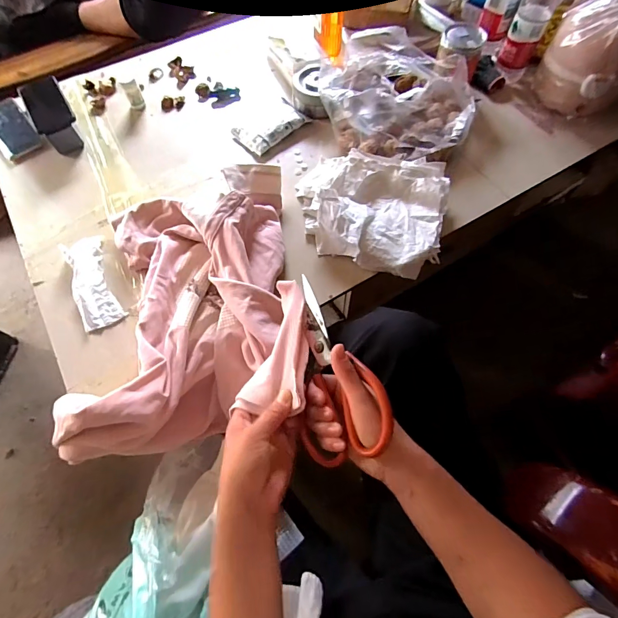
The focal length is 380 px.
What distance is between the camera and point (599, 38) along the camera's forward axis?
2.068 feet

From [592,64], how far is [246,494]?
878 mm

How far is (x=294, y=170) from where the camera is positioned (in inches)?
27.69

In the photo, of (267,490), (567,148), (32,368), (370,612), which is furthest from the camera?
(32,368)

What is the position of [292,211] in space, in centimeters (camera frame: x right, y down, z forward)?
(-3.0, -17.2, 66.5)

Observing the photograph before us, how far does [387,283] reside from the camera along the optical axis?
905 mm

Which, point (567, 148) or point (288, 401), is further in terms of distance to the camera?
point (567, 148)

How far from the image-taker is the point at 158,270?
0.583 metres

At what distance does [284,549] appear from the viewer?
0.502m

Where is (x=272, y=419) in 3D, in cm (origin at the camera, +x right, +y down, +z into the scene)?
(-3.5, 10.9, 36.7)

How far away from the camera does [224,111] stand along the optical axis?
30.43 inches

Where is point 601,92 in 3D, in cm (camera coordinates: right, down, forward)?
(53.0, -39.2, 68.0)

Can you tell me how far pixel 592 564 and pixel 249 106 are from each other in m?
0.872

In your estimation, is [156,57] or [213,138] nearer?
[213,138]

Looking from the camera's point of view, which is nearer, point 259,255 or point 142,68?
point 259,255

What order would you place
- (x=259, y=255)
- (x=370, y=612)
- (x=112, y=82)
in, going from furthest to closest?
(x=112, y=82)
(x=259, y=255)
(x=370, y=612)

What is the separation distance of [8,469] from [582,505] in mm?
1166

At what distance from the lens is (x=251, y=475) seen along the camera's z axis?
1.131ft

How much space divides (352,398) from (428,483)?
0.102m

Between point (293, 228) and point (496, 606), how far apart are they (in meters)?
0.551

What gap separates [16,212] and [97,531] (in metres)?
0.700

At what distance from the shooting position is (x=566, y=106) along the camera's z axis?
0.716m

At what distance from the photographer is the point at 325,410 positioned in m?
0.379
